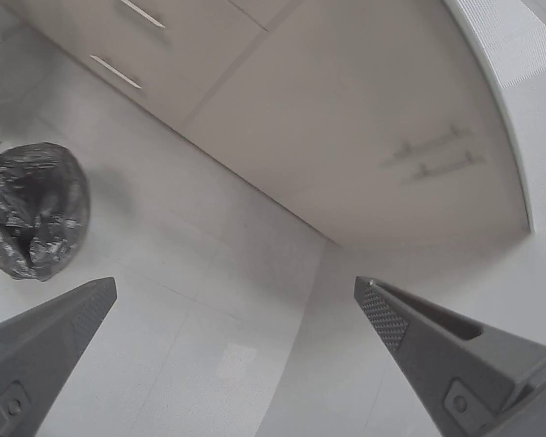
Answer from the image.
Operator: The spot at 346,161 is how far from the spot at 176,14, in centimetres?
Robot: 45.9
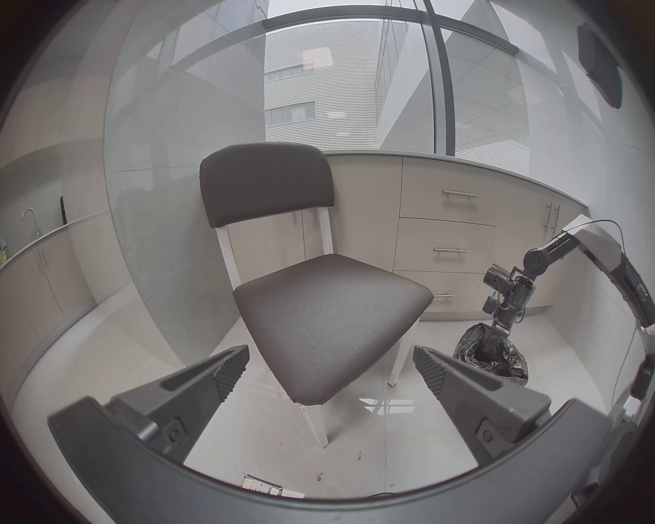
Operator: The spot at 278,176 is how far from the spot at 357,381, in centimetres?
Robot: 75.6
